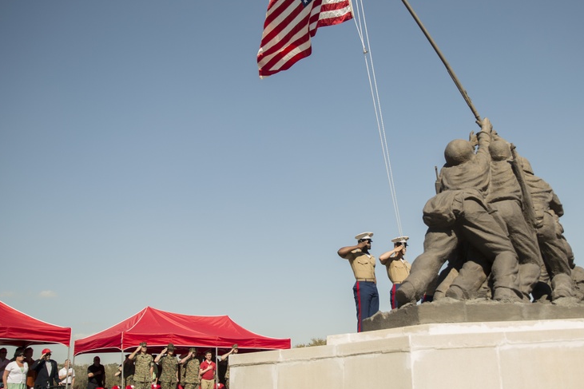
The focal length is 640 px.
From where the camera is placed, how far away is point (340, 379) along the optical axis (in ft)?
15.4

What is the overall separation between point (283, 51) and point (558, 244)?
4.33 m

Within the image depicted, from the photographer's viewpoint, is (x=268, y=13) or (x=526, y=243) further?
(x=268, y=13)

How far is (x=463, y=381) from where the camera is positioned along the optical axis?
4258mm

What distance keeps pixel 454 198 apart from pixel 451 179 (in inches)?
23.8

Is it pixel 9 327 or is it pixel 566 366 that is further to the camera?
pixel 9 327

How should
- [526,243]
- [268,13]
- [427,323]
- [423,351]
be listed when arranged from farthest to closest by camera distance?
[268,13]
[526,243]
[427,323]
[423,351]

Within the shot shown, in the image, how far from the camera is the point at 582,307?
582 centimetres

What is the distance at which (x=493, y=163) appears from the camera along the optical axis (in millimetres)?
6784

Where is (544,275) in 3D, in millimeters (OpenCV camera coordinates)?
(2795, 893, 6953)

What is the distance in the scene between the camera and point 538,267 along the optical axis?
21.0 ft

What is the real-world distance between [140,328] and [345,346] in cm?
1145

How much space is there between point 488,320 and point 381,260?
4700 millimetres

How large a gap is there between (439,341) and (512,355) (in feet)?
2.02

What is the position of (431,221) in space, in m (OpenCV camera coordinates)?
(1.31, 0.25, 5.94)

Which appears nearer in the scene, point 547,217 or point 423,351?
point 423,351

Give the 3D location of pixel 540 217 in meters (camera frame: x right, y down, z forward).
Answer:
(2.70, 0.25, 6.82)

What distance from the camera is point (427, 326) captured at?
4876 mm

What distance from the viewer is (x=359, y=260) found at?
9572 millimetres

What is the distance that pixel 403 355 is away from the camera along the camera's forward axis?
4.17 metres

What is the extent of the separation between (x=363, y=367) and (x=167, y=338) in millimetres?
11642

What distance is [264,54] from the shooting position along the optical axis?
888 cm

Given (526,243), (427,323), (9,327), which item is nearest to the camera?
(427,323)
